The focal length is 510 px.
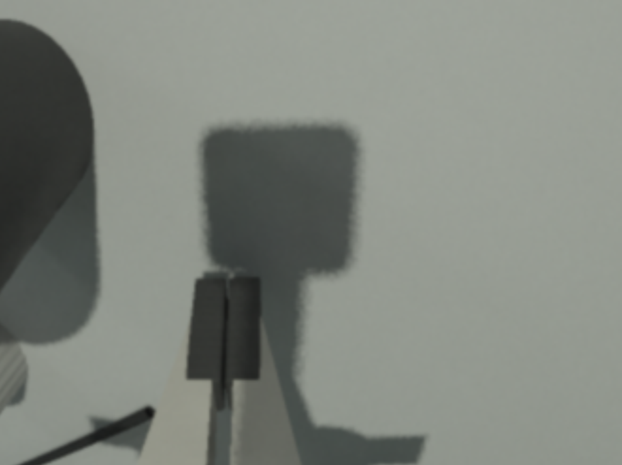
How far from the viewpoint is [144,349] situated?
6.44 inches

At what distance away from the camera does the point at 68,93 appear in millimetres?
111

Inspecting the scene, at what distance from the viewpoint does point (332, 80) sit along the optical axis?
117mm

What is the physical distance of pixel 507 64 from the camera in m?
0.111

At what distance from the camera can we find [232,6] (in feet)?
0.361

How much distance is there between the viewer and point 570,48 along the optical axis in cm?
10.8
